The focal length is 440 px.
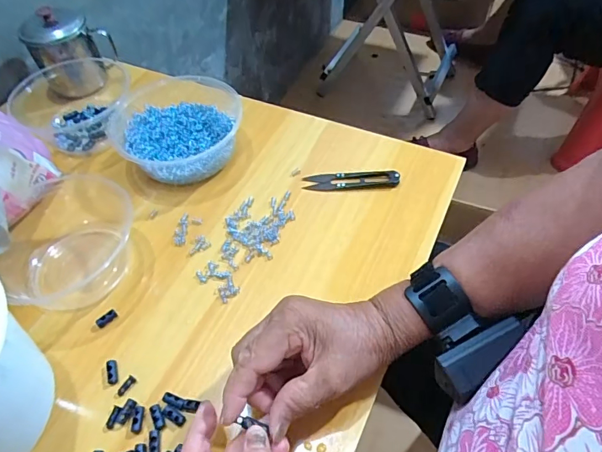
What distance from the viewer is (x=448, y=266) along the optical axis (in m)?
0.326

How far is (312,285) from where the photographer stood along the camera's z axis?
0.406 metres

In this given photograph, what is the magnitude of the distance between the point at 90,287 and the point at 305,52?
1149mm

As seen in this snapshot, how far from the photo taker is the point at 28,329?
384mm

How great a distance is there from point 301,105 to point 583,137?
739mm

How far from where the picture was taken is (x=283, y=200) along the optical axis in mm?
467

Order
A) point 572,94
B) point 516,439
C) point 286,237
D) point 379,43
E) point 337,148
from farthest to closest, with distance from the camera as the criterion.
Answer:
point 379,43 > point 572,94 > point 337,148 > point 286,237 > point 516,439

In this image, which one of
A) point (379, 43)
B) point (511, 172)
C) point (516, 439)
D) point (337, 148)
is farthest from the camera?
point (379, 43)

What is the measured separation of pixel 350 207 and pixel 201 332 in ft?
0.646

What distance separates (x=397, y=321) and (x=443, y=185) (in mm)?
205

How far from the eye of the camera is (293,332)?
29.9 cm

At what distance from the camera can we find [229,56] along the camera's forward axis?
1040mm

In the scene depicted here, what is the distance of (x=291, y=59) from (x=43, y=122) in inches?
34.39

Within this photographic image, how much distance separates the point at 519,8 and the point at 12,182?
2.904ft

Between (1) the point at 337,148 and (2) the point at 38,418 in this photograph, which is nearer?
(2) the point at 38,418

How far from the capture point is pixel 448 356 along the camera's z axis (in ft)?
1.022

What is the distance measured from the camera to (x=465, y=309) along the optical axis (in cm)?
32.0

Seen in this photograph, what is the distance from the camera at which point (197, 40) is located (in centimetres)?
90.9

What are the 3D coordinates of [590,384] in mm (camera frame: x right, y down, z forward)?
(126, 69, 190)

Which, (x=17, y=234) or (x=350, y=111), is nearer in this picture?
(x=17, y=234)

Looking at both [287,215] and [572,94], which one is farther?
[572,94]

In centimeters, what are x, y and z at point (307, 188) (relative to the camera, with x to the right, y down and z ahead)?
(0.7, -4.1, 47.8)

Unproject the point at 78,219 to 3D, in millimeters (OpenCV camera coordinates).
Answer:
(-237, -7, 466)
